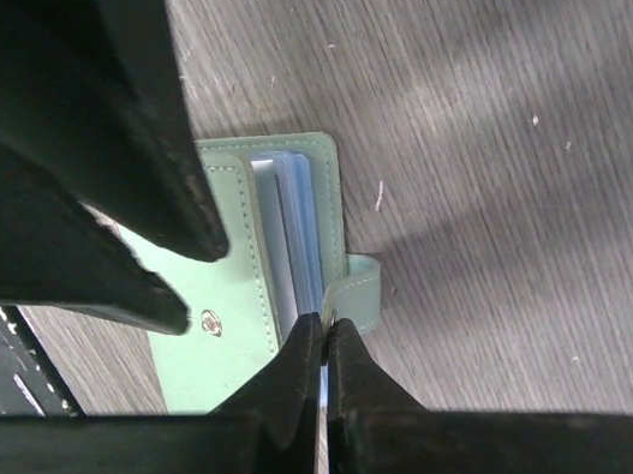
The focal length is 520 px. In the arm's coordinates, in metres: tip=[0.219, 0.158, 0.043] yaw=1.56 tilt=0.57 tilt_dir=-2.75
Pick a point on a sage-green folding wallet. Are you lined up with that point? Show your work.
Sage-green folding wallet: at (207, 359)
Where the gripper would land: (347, 288)
Error right in the image: about -0.047 m
Error up in the image: about -0.025 m
Image right, in the arm's axes = (cos(yaw), sin(yaw)) = (cos(1.56), sin(1.56)) = (0.011, 1.000)
Image up, in the arm's axes = (-sin(yaw), cos(yaw)) = (-1.000, 0.011)
Move = error right * image right + error up * image up = -0.047 * (0.011, 1.000) + (-0.025) * (-1.000, 0.011) = (0.024, -0.047) m
New position = tip + move = (0.219, 0.158) + (0.024, -0.047) = (0.243, 0.111) m
Length of the move = sqrt(0.024^2 + (-0.047)^2) = 0.053 m
Lined up (within 0.02 m)? 0.053 >= 0.02, so no
